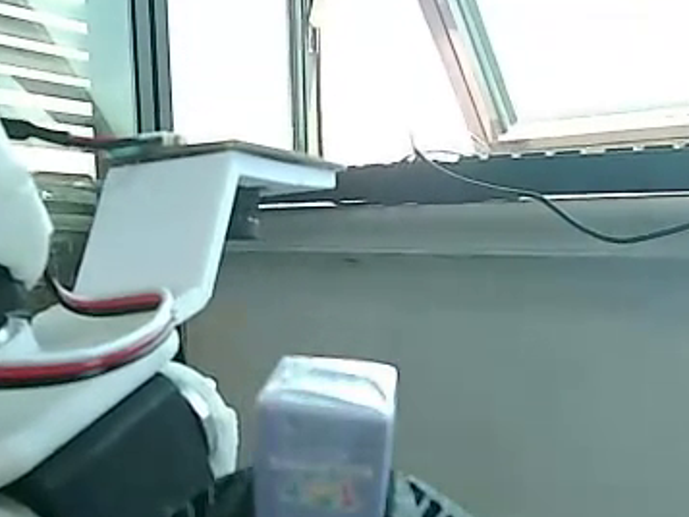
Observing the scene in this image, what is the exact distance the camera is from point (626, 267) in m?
0.46

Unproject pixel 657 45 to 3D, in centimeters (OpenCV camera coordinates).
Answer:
(30.9, -21.0, 87.8)

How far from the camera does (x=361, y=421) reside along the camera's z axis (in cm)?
10.9

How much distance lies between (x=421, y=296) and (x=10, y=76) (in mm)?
395

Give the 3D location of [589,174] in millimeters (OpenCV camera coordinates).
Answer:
(126, -43, 451)

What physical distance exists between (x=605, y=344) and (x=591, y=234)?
0.09m

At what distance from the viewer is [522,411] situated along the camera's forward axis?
1.673 feet

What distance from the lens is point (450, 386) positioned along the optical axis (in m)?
0.55

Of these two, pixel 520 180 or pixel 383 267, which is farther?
pixel 383 267

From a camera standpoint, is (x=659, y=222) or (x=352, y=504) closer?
(x=352, y=504)

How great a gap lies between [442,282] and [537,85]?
1.686 ft

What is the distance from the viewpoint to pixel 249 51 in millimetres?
836

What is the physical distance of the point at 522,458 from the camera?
0.51m

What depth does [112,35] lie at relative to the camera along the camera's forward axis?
0.77m

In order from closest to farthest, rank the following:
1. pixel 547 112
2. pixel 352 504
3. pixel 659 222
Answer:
pixel 352 504
pixel 659 222
pixel 547 112

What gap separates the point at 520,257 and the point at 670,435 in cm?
12.9

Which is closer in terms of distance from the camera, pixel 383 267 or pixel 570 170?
pixel 570 170

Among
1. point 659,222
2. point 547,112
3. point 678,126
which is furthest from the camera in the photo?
point 547,112

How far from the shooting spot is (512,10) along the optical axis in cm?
98.1

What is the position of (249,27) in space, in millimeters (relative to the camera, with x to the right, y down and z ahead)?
(-88, -214, 837)

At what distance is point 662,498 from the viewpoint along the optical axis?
451mm

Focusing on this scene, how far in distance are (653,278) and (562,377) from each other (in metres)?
0.08

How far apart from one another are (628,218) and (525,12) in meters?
0.60
